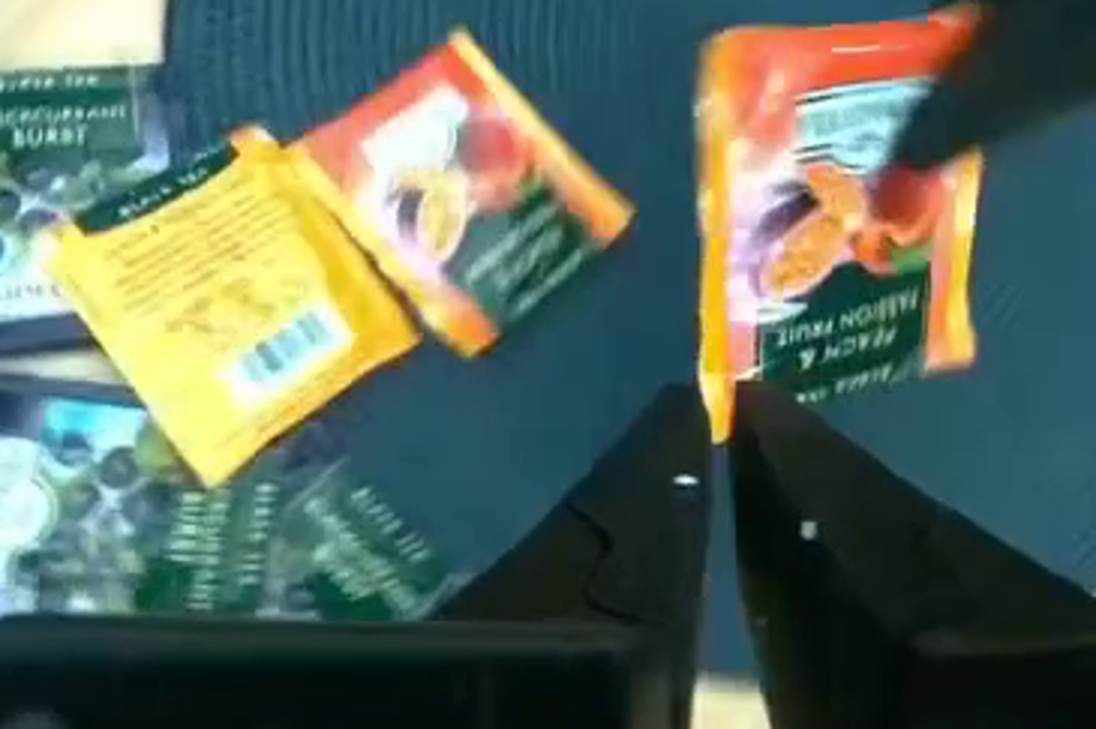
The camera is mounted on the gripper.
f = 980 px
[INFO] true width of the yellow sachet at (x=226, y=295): 0.06 m
